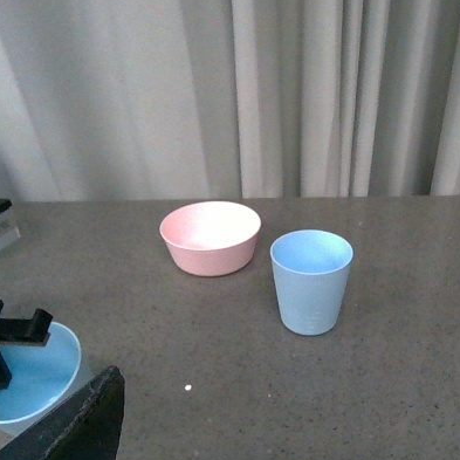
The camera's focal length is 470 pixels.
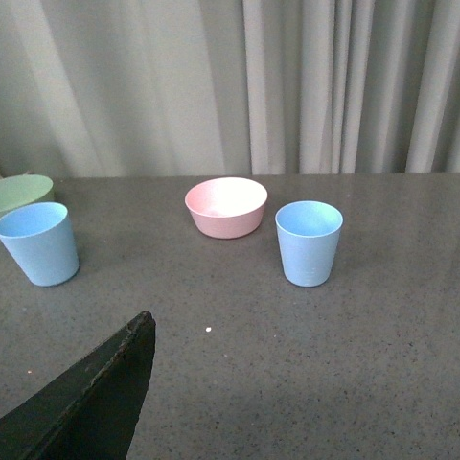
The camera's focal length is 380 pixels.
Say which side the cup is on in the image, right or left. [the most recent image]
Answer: right
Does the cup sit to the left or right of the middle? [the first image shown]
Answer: right
